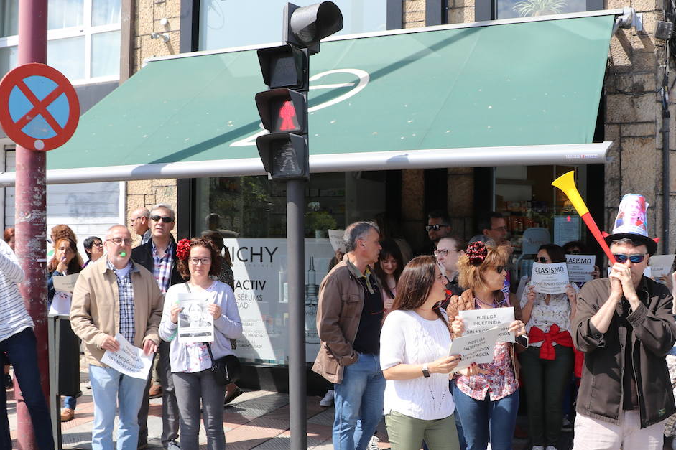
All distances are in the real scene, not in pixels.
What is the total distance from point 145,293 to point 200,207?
366cm

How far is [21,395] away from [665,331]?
4.67 meters

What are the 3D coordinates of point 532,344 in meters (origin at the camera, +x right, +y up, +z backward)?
(1.55, -0.95, -5.70)

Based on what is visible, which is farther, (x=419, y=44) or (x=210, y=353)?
(x=419, y=44)

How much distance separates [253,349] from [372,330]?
3.24 metres

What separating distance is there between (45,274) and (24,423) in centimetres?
119

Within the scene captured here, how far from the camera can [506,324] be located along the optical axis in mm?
4218

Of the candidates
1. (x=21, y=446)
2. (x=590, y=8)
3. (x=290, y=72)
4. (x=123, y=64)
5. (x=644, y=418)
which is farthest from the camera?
(x=123, y=64)

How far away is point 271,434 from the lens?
22.5ft

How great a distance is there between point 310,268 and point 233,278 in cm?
86

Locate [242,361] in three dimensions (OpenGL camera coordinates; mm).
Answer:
(-1091, -1571, -8479)

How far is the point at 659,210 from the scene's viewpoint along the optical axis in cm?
700

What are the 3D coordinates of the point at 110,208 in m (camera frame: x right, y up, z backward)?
(-2.99, 0.21, -10.06)

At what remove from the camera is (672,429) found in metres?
4.68

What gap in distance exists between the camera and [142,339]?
5541mm

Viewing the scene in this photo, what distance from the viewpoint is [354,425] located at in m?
5.18

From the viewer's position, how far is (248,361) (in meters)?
8.43

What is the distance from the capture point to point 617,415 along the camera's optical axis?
359 centimetres

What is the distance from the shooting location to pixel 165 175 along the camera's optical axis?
639 cm

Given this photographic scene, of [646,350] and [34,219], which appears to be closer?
[646,350]

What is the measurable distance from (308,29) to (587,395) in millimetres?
2804

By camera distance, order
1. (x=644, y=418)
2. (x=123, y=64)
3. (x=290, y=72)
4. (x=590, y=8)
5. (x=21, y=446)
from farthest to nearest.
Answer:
(x=123, y=64) > (x=590, y=8) > (x=21, y=446) > (x=290, y=72) > (x=644, y=418)

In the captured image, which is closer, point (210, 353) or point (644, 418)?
point (644, 418)
